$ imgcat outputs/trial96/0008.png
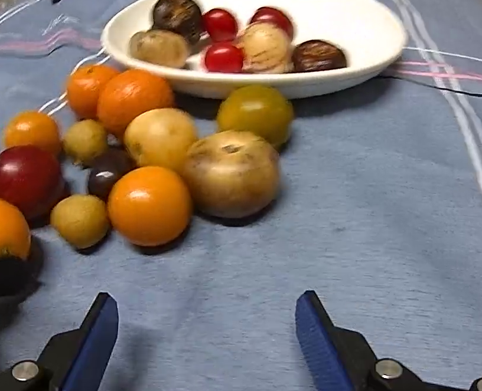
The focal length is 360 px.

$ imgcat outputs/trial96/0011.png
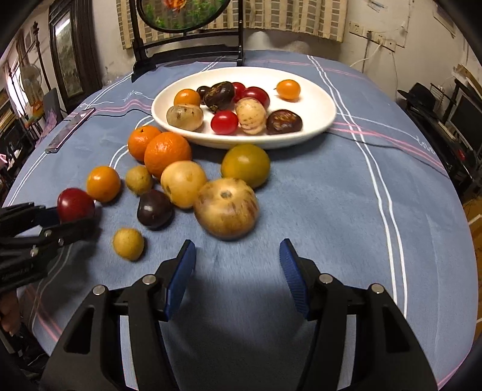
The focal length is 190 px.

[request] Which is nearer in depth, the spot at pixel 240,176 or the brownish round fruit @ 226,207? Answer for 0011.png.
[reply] brownish round fruit @ 226,207
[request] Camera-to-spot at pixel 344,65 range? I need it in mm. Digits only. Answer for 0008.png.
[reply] 230
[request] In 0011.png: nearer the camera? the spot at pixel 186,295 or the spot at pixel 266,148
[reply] spot at pixel 186,295
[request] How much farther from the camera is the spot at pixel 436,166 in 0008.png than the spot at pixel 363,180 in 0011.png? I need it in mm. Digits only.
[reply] 27
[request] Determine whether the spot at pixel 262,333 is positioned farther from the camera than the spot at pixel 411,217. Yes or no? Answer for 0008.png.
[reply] no
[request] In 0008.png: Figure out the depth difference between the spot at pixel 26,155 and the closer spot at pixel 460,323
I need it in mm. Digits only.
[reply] 35
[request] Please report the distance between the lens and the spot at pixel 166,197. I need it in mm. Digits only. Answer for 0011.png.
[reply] 140
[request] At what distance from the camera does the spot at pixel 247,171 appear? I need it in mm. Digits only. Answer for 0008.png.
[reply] 154
